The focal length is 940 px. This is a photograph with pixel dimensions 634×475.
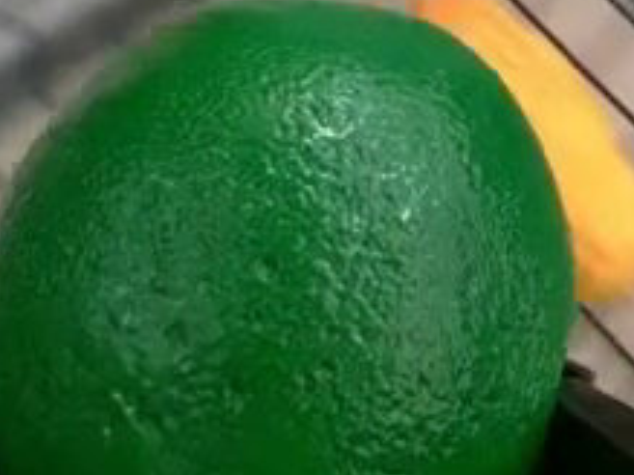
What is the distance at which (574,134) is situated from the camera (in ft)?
0.941

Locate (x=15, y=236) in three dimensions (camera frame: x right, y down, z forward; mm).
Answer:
(-29, 0, 89)

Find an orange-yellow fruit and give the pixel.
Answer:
(545, 137)

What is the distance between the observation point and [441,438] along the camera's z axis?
0.280ft

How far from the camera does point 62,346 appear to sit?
0.082m

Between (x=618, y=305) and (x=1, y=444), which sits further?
(x=618, y=305)

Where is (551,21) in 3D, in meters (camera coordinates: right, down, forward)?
(0.080, -0.075, 0.347)

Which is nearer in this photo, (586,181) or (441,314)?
(441,314)

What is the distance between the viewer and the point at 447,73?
0.304 feet

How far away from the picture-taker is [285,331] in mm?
81

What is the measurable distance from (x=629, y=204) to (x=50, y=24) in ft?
0.666

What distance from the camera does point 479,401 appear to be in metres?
0.087

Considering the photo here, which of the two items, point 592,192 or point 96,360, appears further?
point 592,192

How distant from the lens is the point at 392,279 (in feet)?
0.273

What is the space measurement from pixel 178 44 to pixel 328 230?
0.025m

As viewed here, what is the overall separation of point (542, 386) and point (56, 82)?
0.893 feet

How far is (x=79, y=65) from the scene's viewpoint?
33.4 centimetres
